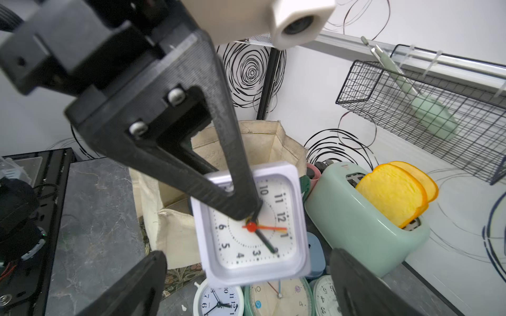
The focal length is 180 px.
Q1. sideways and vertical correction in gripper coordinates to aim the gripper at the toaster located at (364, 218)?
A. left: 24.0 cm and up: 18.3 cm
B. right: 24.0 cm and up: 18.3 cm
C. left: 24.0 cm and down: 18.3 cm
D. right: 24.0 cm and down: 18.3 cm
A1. D

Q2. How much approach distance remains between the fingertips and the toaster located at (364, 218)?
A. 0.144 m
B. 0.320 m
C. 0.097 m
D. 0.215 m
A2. D

